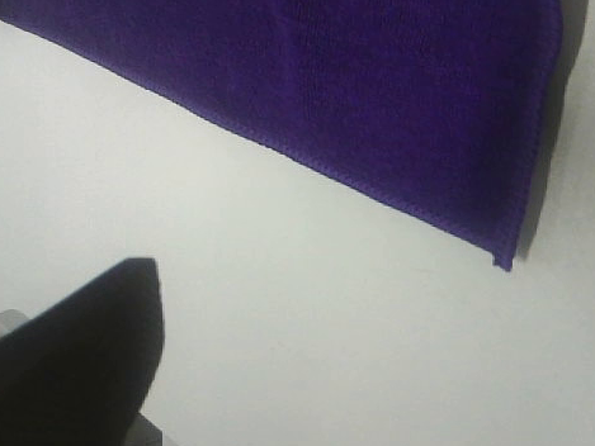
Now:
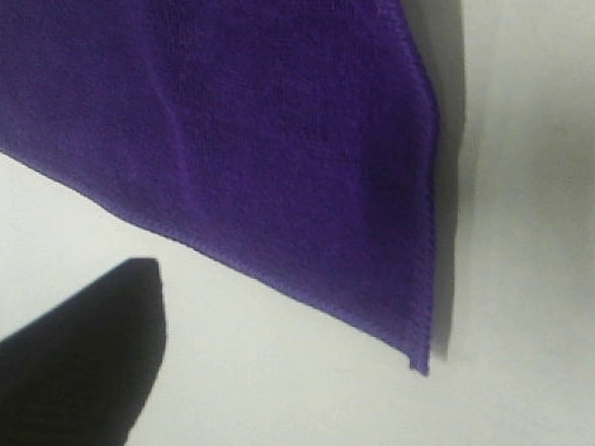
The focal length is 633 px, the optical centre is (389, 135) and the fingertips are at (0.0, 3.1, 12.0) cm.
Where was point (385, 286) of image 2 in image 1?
[478, 193]
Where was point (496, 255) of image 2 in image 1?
[590, 170]
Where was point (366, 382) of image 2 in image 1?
[445, 277]
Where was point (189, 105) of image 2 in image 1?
[305, 21]
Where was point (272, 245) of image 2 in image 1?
[367, 153]
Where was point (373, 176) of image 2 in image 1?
[482, 93]
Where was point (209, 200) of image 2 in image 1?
[310, 111]
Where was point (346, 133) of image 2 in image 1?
[462, 53]
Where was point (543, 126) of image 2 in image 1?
out of view
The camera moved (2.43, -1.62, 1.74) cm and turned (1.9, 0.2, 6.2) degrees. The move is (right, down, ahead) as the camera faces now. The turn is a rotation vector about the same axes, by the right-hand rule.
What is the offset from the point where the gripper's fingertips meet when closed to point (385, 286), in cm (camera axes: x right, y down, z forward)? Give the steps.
In image 1: (478, 193)
Lens distortion: small
Corrected for the turn = (478, 193) rotated by (-1.9, -0.2, -6.2) degrees = (483, 204)
Disparity in x = 483 − 385 = 98 px
Pixels from centre = 483 − 389 = 94 px
Depth = (focal length × move right − pixels from centre × move ahead) ÷ disparity = (633 × 2.43 − 94 × 1.74) ÷ 98 = (1538.19 − 163.56) ÷ 98 = 1374.63 ÷ 98 = 14.0 cm
Right of the camera = (x − centre x) × depth ÷ focal length = (385 − 389) × 14.0 ÷ 633 = -0.1 cm
Down from the camera = (y − centre y) × depth ÷ focal length = (286 − 135) × 14.0 ÷ 633 = 3.3 cm
Offset = (right, down, depth) − fingertips = (-0.1, 3.3, 14.0) − (0.0, 3.1, 12.0) = (-0.1, 0.2, 2.0) cm
Between the fingers? no
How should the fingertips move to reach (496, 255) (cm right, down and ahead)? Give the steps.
In image 1: (590, 170)
Lens distortion: small
Corrected for the turn = (590, 170) rotated by (-1.9, -0.2, -6.2) degrees = (592, 169)
Disparity in x = 592 − 496 = 96 px
Pixels from centre = 592 − 389 = 203 px
Depth = (focal length × move right − pixels from centre × move ahead) ÷ disparity = (633 × 2.43 − 203 × 1.74) ÷ 96 = (1538.19 − 353.22) ÷ 96 = 1184.97 ÷ 96 = 12.3 cm
Right of the camera = (x − centre x) × depth ÷ focal length = (496 − 389) × 12.3 ÷ 633 = 2.1 cm
Down from the camera = (y − centre y) × depth ÷ focal length = (255 − 135) × 12.3 ÷ 633 = 2.3 cm
Offset = (right, down, depth) − fingertips = (2.1, 2.3, 12.3) − (0.0, 3.1, 12.0) = (2.1, -0.8, 0.3) cm
Between the fingers? maybe
